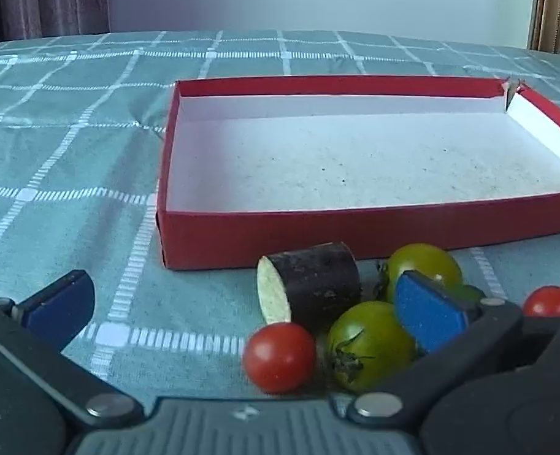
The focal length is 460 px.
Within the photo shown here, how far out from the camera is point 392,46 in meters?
0.625

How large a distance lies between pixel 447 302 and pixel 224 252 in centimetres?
12.4

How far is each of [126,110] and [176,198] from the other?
15.6cm

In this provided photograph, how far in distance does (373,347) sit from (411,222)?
0.276ft

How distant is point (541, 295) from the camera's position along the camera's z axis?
18.3 cm

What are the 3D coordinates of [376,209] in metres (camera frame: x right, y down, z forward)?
(0.045, -0.008, 0.211)

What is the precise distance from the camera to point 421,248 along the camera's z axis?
0.196m

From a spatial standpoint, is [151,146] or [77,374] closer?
[77,374]

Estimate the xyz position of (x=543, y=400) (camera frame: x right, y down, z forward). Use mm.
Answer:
(42, 29, 60)

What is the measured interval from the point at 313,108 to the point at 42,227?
236 mm

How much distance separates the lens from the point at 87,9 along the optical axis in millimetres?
1190

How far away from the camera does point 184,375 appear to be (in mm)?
169

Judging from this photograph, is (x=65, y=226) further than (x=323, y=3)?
No

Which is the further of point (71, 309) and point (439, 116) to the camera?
point (439, 116)

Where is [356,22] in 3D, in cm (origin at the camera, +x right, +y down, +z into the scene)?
(21.4, -54.6, 113.9)

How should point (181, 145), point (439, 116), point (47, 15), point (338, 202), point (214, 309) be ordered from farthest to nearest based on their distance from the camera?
1. point (47, 15)
2. point (439, 116)
3. point (181, 145)
4. point (338, 202)
5. point (214, 309)

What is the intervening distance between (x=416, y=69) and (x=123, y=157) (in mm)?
387

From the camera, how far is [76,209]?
0.830 ft

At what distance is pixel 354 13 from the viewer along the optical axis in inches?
44.26

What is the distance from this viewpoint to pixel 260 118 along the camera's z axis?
368mm

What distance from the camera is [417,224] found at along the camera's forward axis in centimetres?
22.1

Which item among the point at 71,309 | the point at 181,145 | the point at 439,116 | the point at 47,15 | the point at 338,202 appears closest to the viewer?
the point at 71,309

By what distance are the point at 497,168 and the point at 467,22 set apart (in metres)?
0.958
